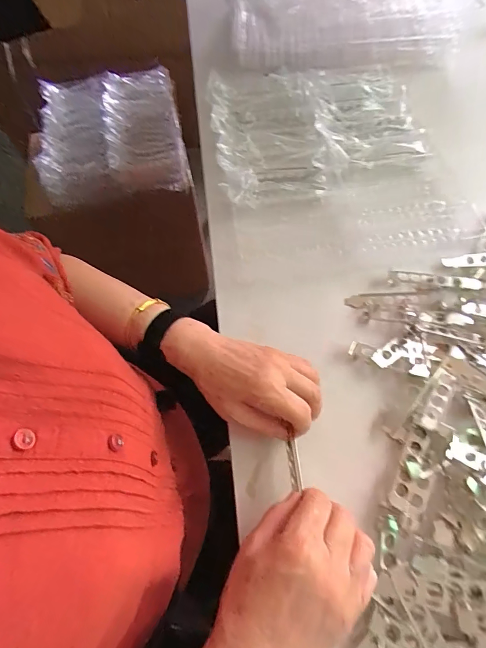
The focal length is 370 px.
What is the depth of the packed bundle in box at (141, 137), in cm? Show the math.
Edges: (139, 71), (151, 189)
Actual size ≈ 32.5 cm
Size in the image = √((151 - 139)² + (189 - 71)²) = 119 px
Depth = focal length · actual size / size in the image = 370 · 32.5 / 119 = 101.1 cm
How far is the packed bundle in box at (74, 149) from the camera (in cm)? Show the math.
Edges: (66, 82), (72, 206)
Actual size ≈ 31.6 cm
Size in the image = √((72 - 66)² + (206 - 82)²) = 124 px
Depth = focal length · actual size / size in the image = 370 · 31.6 / 124 = 94.3 cm
